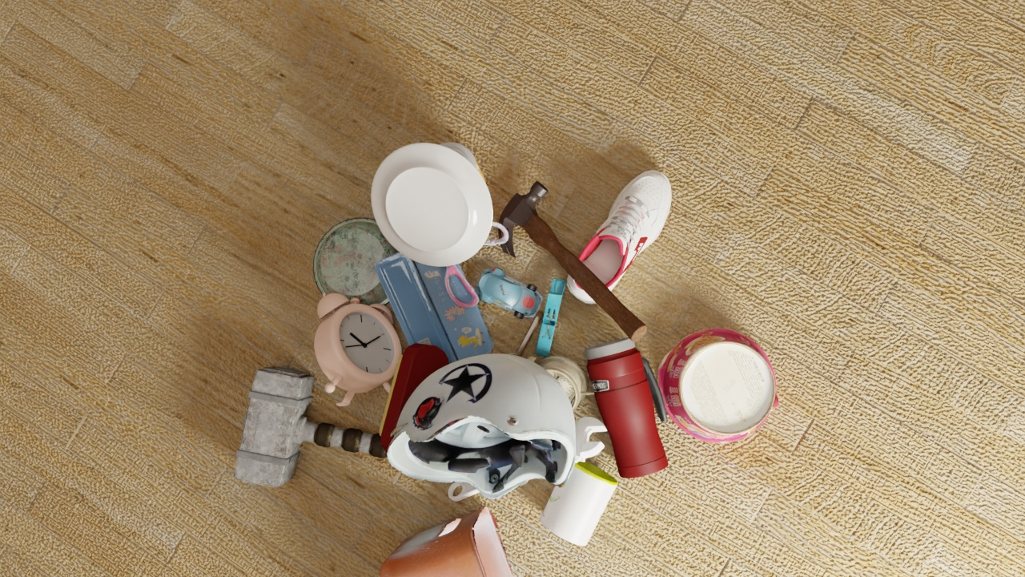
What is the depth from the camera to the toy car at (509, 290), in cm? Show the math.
Edges: (479, 278), (540, 307)
True size across the line of sight ≈ 10.6 cm
Apparent size = √((540 − 479)² + (307 − 278)²) = 68 px
Focal length ≈ 730 px
Distance = focal length × true size ÷ apparent size = 730 × 10.6 ÷ 68 = 113.8 cm
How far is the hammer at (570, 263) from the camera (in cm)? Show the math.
Edges: (527, 193), (635, 342)
True size across the line of sight ≈ 27.2 cm
Apparent size = √((635 − 527)² + (342 − 193)²) = 184 px
Distance = focal length × true size ÷ apparent size = 730 × 27.2 ÷ 184 = 107.9 cm
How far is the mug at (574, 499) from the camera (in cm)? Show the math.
Edges: (595, 466), (559, 537)
True size across the line of sight ≈ 12.1 cm
Apparent size = √((595 − 559)² + (537 − 466)²) = 80 px
Distance = focal length × true size ÷ apparent size = 730 × 12.1 ÷ 80 = 110.4 cm
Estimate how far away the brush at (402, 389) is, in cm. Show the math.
Edges: (444, 352), (380, 442)
True size across the line of sight ≈ 16.8 cm
Apparent size = √((444 − 380)² + (442 − 352)²) = 110 px
Distance = focal length × true size ÷ apparent size = 730 × 16.8 ÷ 110 = 111.5 cm
